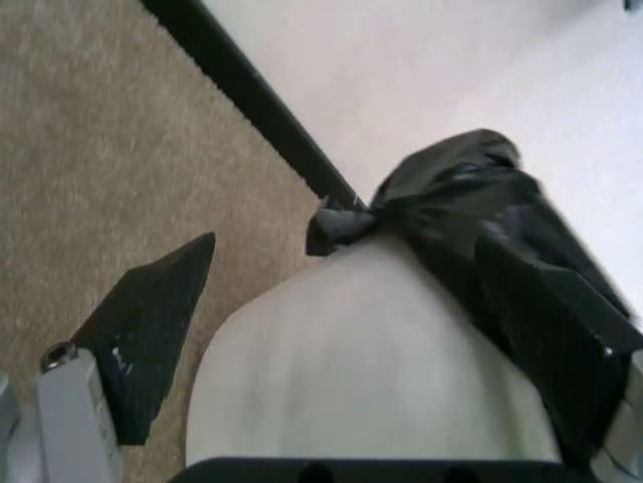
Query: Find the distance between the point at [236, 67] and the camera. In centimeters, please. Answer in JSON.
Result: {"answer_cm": 40.8}
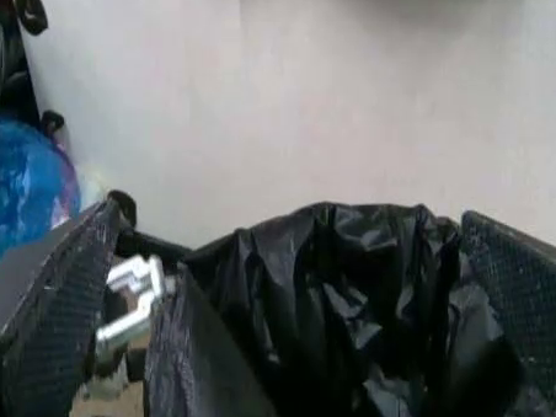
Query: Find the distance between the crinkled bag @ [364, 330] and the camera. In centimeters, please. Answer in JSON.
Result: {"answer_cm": 32.7}
